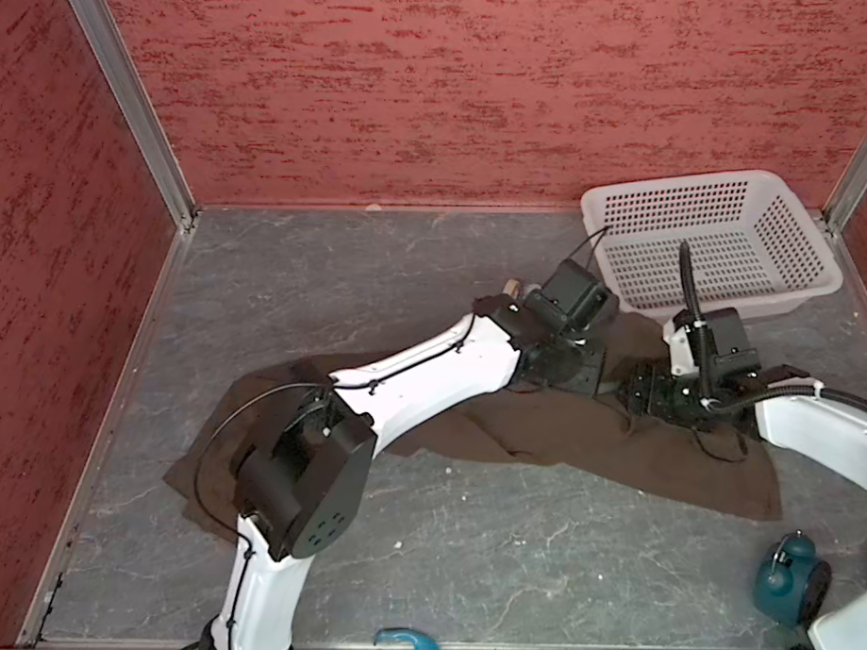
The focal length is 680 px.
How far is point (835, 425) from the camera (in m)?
0.577
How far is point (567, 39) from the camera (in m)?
1.000
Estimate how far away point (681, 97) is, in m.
1.077
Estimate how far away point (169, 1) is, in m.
0.966
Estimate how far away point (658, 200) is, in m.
1.155
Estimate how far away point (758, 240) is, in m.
1.181
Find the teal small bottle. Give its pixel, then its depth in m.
(780, 584), 0.759 m
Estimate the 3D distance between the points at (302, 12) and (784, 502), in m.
0.940
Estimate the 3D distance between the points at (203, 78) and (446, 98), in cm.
37.9
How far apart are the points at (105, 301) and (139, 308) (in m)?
0.119
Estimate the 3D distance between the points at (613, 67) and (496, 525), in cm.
68.0
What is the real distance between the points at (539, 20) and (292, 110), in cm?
42.0
